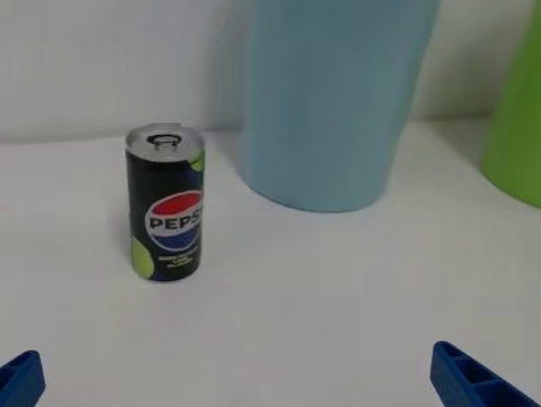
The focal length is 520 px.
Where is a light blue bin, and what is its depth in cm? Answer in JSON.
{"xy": [338, 69], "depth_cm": 39.5}
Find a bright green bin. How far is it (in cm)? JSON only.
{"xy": [528, 109], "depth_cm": 48.7}
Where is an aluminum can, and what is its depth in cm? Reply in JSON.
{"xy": [165, 202], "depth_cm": 33.7}
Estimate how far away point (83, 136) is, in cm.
56.0
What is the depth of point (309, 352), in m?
0.326
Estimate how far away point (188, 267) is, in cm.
37.7
